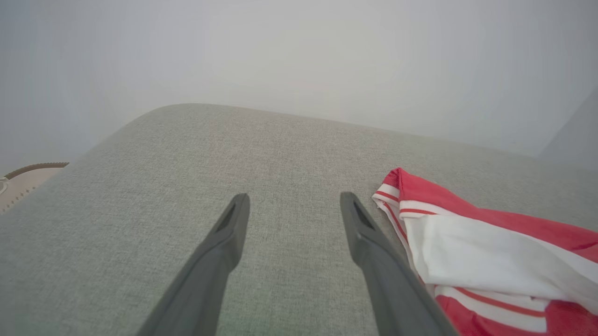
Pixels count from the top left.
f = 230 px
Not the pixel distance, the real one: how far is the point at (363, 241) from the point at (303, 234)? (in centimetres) roughly 13.6 centimetres
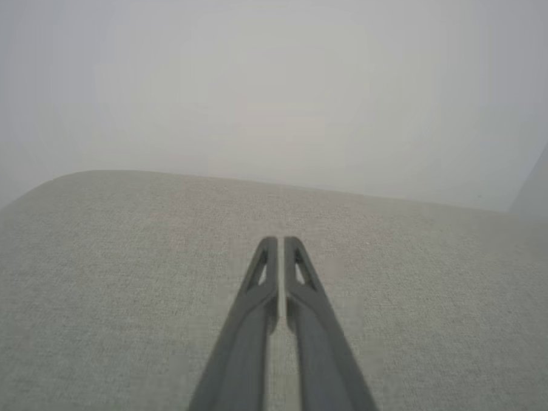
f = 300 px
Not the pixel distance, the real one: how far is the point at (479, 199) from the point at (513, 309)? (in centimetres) roughly 56.1 centimetres
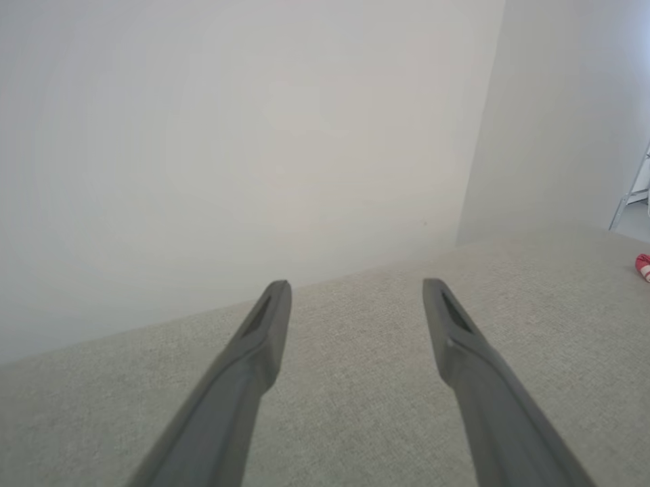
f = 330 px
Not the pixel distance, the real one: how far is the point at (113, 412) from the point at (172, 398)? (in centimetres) roughly 3.4 centimetres
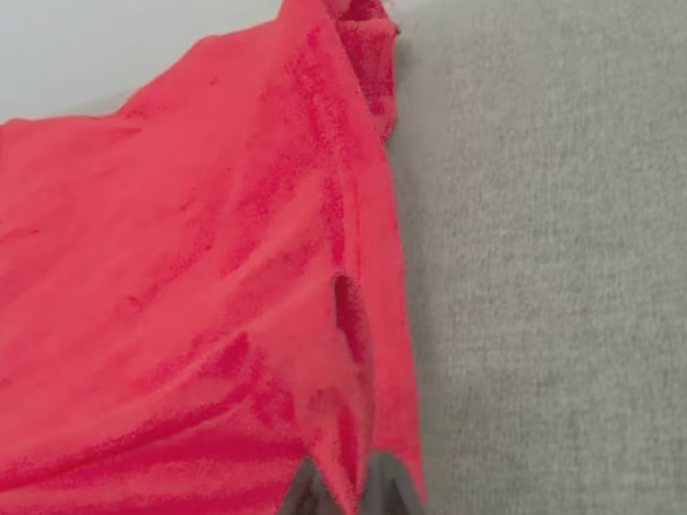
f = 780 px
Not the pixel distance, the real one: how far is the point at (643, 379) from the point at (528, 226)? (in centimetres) roughly 5.8 centimetres
